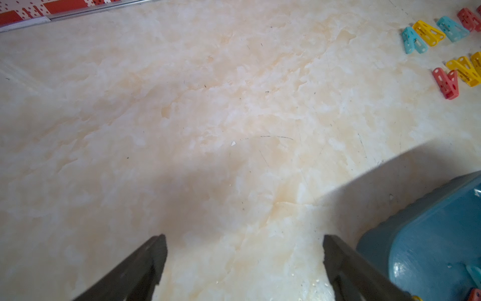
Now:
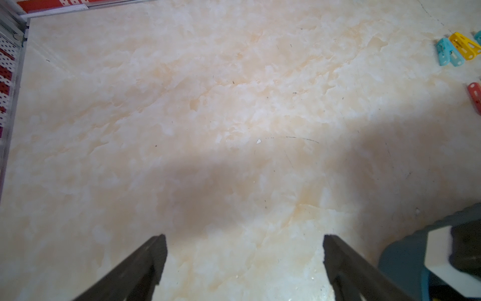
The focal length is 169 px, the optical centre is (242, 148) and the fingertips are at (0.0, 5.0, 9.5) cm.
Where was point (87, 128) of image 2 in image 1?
[54, 146]
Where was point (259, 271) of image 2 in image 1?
[239, 274]
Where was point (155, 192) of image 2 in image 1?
[129, 206]
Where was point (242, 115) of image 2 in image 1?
[216, 119]
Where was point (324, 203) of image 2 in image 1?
[300, 199]
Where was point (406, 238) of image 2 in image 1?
[381, 224]
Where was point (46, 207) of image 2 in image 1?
[12, 233]
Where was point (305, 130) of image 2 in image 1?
[279, 128]
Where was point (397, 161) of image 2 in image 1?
[369, 150]
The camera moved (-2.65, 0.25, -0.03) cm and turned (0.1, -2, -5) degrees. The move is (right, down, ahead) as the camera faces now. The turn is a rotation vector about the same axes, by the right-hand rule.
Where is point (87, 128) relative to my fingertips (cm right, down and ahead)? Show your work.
Match in image 1: (54, 146)
Lens distortion: small
With the camera's turn undone = (54, 146) rotated by (-0.1, 2, 5) degrees = (68, 131)
Disparity in x = 68 − 87 = -19 px
Pixels from centre = 68 − 242 = -174 px
Depth = (focal length × move right − pixels from centre × move ahead) / disparity = (169 × (-2.65) − (-174) × (-0.03)) / (-19) = (-447.85 − 5.22) / (-19) = -453.07 / (-19) = 23.8 cm
Right of the camera ≈ -21.9 cm
Down from the camera ≈ -2.6 cm
Offset = (right, down, depth) − fingertips = (-21.9, -2.6, 23.8) − (0.0, 5.0, 9.5) = (-21.9, -7.6, 14.3) cm
Is that point where the fingertips would close? no
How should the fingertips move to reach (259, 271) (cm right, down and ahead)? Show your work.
Match in image 1: (239, 274)
Lens distortion: small
With the camera's turn undone = (239, 274) rotated by (-0.1, 2, 5) degrees = (234, 274)
Disparity in x = 234 − 259 = -25 px
Pixels from centre = 234 − 242 = -8 px
Depth = (focal length × move right − pixels from centre × move ahead) / disparity = (169 × (-2.65) − (-8) × (-0.03)) / (-25) = (-447.85 − 0.24) / (-25) = -448.09 / (-25) = 17.9 cm
Right of the camera ≈ 1.7 cm
Down from the camera ≈ 12.2 cm
Offset = (right, down, depth) − fingertips = (1.7, 12.2, 17.9) − (0.0, 5.0, 9.5) = (1.7, 7.2, 8.4) cm
Is that point where the fingertips would close? no
